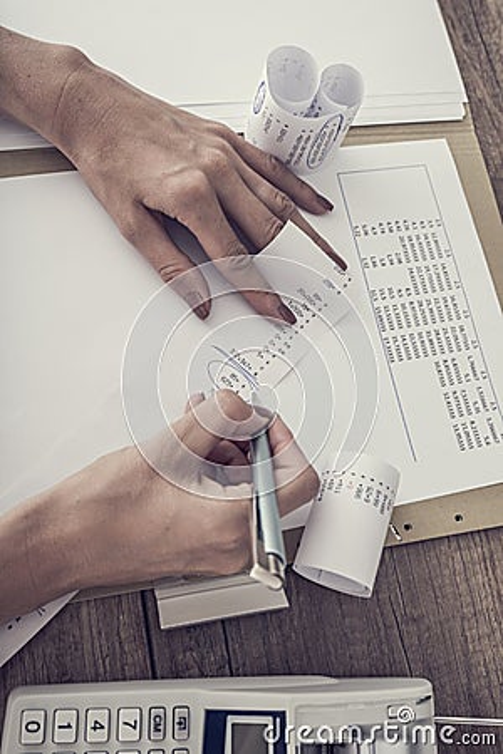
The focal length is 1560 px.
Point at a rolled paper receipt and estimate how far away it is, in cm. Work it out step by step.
Location: (349, 526)
Endpoints: (329, 587), (373, 458)
Size in the image = √((373 - 329)² + (587 - 458)²) = 136 px
Actual size ≈ 8.0 cm
Distance = focal length · actual size / size in the image = 1560 · 8.0 / 136 = 91.8 cm
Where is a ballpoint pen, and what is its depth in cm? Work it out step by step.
Location: (265, 518)
Endpoints: (260, 433), (272, 588)
Size in the image = √((272 - 260)² + (588 - 433)²) = 155 px
Actual size ≈ 8.4 cm
Distance = focal length · actual size / size in the image = 1560 · 8.4 / 155 = 84.5 cm
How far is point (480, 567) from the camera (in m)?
0.950
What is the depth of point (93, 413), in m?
0.930
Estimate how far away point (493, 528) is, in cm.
95.9
